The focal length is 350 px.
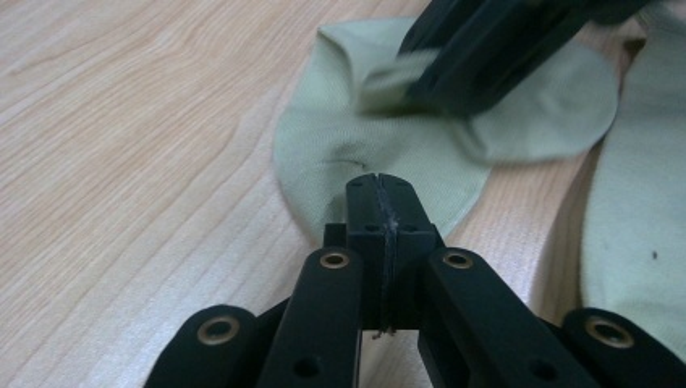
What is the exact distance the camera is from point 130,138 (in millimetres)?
131

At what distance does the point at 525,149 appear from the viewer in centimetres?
11.5

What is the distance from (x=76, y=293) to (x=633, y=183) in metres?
0.182

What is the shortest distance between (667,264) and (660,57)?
83 millimetres

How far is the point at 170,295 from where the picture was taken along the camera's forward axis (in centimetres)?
10.5

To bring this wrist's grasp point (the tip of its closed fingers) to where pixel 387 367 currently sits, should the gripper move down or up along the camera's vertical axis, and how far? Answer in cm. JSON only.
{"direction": "down", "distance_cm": 4.0}

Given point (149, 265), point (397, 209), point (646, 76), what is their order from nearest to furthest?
1. point (397, 209)
2. point (149, 265)
3. point (646, 76)

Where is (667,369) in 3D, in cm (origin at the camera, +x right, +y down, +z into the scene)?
(4.5, 2.4, 4.9)

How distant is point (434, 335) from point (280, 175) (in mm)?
70

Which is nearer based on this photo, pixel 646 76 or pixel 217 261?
pixel 217 261

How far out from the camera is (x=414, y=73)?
93 mm

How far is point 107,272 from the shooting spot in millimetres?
108

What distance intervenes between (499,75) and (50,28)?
19.1cm

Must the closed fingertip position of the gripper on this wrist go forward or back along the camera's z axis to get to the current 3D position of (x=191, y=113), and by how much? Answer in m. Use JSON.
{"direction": "forward", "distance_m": 0.022}

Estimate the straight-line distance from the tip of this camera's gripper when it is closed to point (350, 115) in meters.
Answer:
0.034

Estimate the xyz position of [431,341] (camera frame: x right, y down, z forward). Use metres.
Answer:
(0.018, 0.030, 0.070)

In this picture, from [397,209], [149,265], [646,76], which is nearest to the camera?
[397,209]

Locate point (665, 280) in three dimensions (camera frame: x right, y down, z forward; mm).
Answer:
(94, 25, 101)

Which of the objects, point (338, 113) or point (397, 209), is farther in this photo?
point (338, 113)

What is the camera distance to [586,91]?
122 millimetres

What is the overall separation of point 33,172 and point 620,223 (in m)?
0.200

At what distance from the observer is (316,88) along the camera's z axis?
0.129 metres

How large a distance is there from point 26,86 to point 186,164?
0.271 ft

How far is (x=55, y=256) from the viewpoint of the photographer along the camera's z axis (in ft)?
0.363

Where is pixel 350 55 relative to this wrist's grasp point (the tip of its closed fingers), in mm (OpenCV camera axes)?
(-7, -58, 13)

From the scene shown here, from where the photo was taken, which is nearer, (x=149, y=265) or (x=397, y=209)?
(x=397, y=209)

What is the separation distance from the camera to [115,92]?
14.1 centimetres
